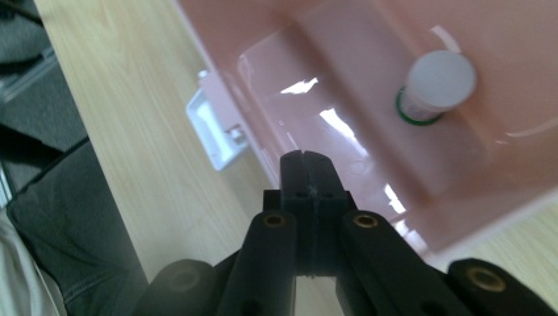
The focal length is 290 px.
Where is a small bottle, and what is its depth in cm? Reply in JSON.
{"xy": [438, 88], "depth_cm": 18.8}
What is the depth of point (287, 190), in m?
0.086
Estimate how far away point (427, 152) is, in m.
0.237
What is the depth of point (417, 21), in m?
0.243
